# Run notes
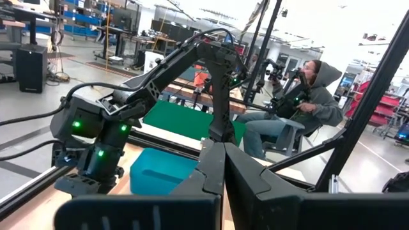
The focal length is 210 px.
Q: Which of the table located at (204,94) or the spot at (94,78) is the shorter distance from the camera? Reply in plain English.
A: Of the table located at (204,94) and the spot at (94,78), the one in front from the camera's view is the table located at (204,94).
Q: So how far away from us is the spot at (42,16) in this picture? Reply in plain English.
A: Looking through the camera, the spot at (42,16) is about 10.9 ft away.
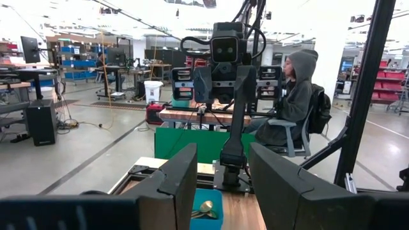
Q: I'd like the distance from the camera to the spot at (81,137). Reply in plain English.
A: Looking through the camera, the spot at (81,137) is about 11.3 ft away.
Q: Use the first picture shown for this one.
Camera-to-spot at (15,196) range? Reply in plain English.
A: The range from the camera to the spot at (15,196) is 1.3 ft.
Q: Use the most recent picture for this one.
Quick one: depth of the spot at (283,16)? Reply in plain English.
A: From the lens, the spot at (283,16) is about 15.7 ft away.
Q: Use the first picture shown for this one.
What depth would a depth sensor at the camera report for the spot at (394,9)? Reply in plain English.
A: The depth of the spot at (394,9) is 13.0 ft.
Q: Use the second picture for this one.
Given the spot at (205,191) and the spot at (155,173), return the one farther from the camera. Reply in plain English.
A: Between the spot at (205,191) and the spot at (155,173), the greater distance from the camera belongs to the spot at (205,191).
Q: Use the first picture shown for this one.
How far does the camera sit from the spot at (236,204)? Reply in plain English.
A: The camera sees the spot at (236,204) at a depth of 0.3 ft.
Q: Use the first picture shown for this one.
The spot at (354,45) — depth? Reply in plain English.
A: Measured from the camera, the spot at (354,45) is 14.5 ft away.
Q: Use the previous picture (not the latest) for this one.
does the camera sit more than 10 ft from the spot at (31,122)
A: No
